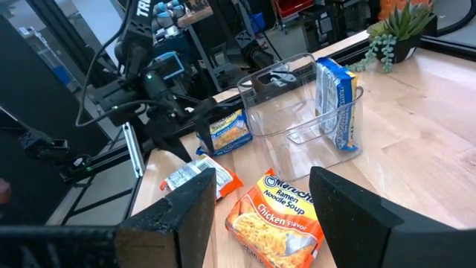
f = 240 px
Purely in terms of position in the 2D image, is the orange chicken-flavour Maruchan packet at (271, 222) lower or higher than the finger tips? Lower.
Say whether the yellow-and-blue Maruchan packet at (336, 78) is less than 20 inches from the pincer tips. Yes.
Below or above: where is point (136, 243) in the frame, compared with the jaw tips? Below.
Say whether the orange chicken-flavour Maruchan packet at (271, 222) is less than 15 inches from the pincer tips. Yes.
